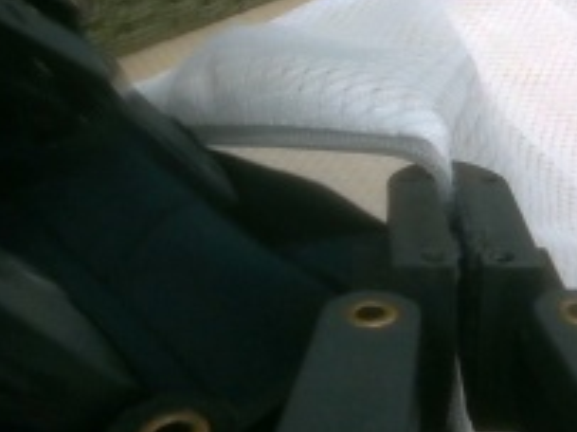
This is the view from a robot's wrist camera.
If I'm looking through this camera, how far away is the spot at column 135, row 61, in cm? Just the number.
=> 33
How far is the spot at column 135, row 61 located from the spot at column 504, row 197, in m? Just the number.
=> 0.28
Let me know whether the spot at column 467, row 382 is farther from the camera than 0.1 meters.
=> No.
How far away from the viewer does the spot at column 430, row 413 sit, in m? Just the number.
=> 0.08
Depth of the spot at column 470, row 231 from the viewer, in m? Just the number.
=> 0.08
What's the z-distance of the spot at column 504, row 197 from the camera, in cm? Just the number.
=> 9
